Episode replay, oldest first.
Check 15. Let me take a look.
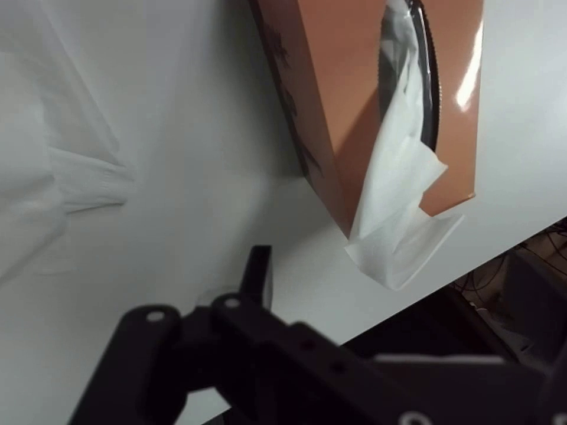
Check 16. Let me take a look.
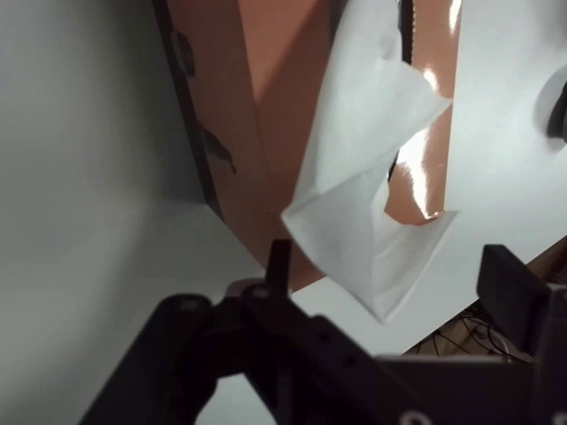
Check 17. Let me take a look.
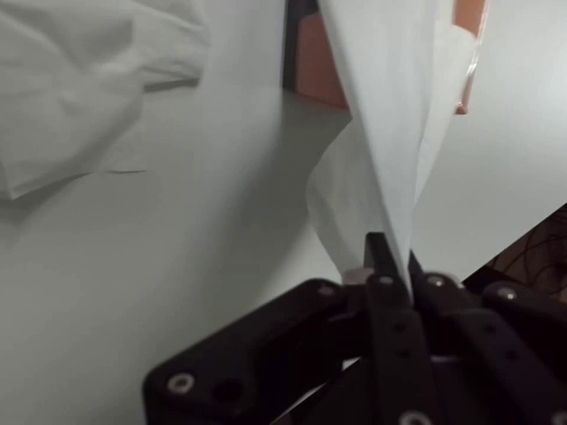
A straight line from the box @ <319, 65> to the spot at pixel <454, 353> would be 28.9 cm long.
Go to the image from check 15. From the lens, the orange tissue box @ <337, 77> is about 25.3 cm away.
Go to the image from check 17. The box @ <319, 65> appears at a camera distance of 34.6 cm.
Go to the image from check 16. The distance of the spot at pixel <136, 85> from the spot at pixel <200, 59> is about 7.3 cm.
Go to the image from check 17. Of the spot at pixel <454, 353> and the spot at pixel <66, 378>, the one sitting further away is the spot at pixel <66, 378>.
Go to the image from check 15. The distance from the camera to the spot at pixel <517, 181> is 57.4 cm.
